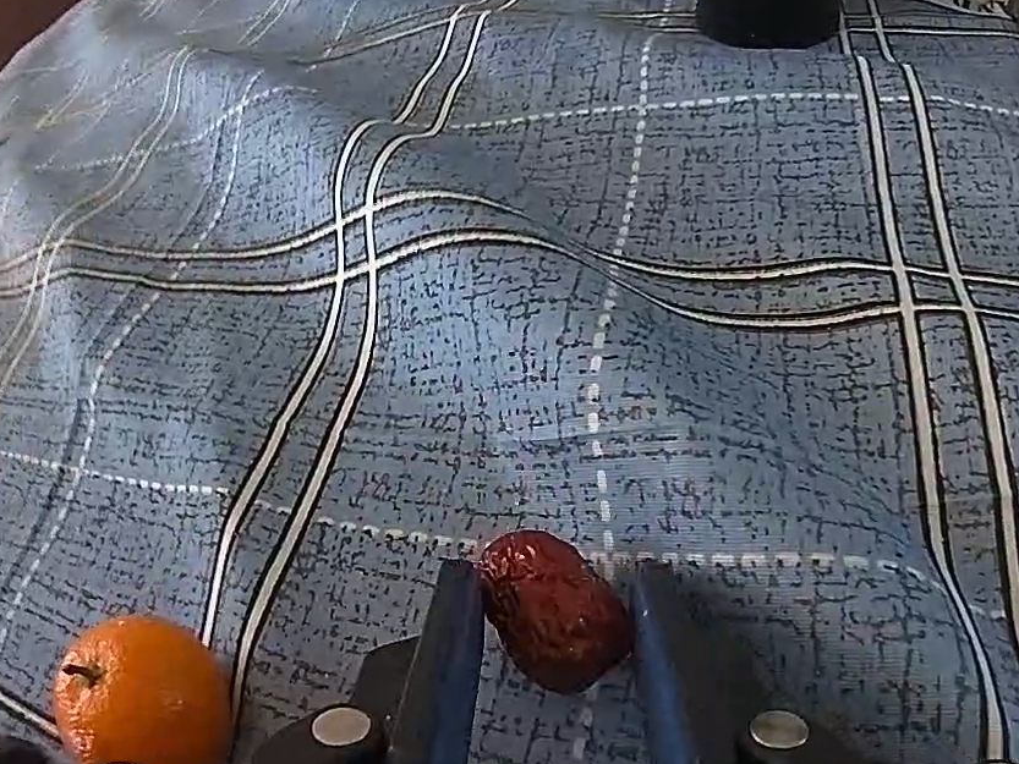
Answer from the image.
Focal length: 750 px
How long would the wrinkled red date located at (562, 624) be if I held it up to a ruler in centimetres?
=> Looks like 3.0 centimeters.
The wrinkled red date located at (562, 624) — how wide is it in reality in centimetres?
=> The wrinkled red date located at (562, 624): about 1.9 centimeters.
As seen in the photo, which lies farther from the camera: the blue checked cloth located at (277, 292) or the wrinkled red date located at (562, 624)?
=> Farther: the blue checked cloth
how far is the blue checked cloth located at (277, 292) from the wrinkled red date located at (562, 624) in real life
Answer in centimetres.
=> Straight line: 14.1 centimeters.
